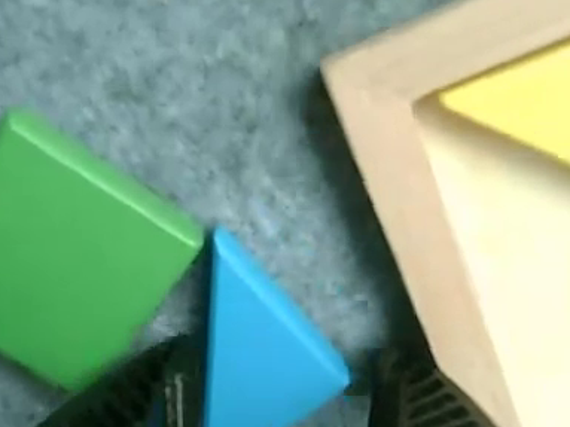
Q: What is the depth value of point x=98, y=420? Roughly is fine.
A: Approximately 9 cm.
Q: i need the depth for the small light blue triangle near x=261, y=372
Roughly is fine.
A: Looks like 11 cm.
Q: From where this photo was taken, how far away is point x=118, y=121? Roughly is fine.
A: Somewhere near 10 cm.
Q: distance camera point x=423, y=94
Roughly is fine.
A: I'd say 10 cm.
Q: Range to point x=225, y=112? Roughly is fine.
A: It's 10 cm away.
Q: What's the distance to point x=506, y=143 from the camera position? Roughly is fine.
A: It's roughly 11 cm from the lens.
